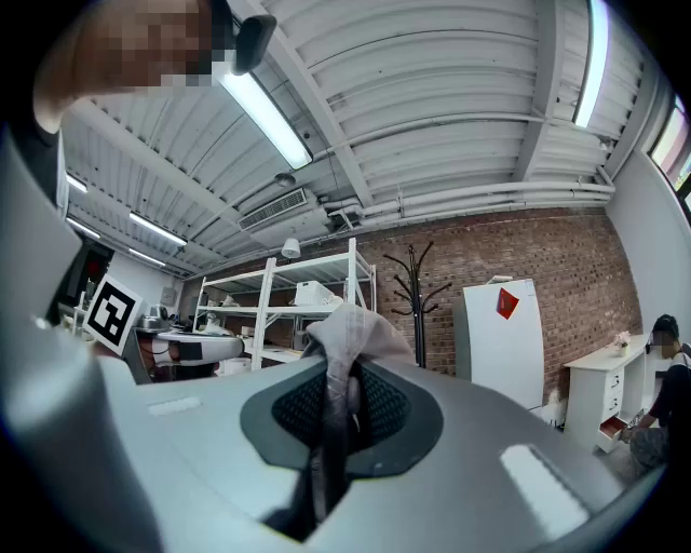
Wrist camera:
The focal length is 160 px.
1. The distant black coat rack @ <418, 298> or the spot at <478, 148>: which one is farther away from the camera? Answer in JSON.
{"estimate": "spot at <478, 148>"}
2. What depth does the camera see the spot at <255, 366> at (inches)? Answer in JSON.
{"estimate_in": 51.5}
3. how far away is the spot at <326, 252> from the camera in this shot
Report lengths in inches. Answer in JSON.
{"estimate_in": 90.7}
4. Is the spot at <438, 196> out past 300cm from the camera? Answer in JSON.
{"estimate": false}
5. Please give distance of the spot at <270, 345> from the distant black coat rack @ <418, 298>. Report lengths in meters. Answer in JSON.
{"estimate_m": 2.032}
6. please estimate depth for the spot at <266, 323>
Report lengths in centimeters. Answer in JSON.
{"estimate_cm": 151.0}
